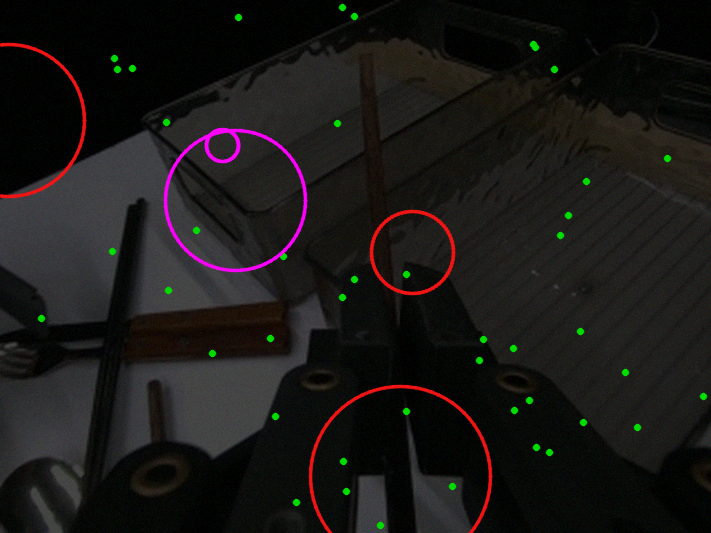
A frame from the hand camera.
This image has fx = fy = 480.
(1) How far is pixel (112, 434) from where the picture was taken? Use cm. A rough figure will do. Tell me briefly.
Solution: I'd estimate 25 cm.
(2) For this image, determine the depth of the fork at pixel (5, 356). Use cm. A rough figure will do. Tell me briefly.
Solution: It's roughly 29 cm from the lens.
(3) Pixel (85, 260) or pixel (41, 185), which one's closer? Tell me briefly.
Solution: Pixel (85, 260) sits closer.
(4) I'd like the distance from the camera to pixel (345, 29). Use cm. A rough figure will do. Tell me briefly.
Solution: Roughly 39 cm from the viewpoint.
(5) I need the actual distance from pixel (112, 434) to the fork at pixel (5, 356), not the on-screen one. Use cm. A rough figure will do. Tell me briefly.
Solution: Approximately 10 cm.
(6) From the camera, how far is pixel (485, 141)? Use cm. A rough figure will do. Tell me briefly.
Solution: Depth: 27 cm.
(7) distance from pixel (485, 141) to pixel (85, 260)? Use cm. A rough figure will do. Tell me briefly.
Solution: About 29 cm, straight-line.
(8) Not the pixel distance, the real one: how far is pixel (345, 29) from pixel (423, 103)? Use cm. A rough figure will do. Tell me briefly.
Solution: About 9 cm.
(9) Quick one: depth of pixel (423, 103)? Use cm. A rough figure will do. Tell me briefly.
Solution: I'd estimate 43 cm.
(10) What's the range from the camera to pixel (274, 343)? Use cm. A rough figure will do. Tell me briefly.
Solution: I'd say 27 cm.
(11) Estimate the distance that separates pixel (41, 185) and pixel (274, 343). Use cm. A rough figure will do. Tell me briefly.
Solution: Estimated: 31 cm.
